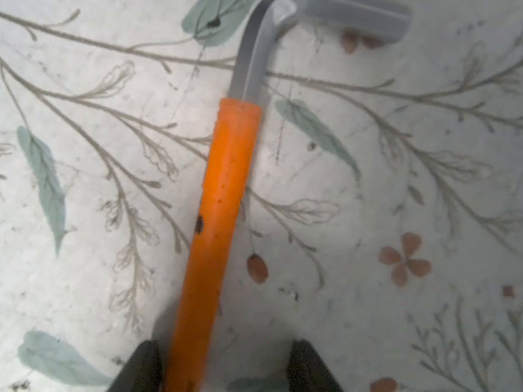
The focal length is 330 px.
Question: State which way the orange hex key at (362, 13) must move sideways for it to be horizontally centred in the photo.
Answer: left

Question: The orange-sleeved key at (239, 115) stays where it is. Does the orange hex key at (362, 13) need to be moved left or right to reach it?
Answer: left

Question: Compared with the orange-sleeved key at (239, 115), is the orange hex key at (362, 13) down or up in the picture?
Answer: up

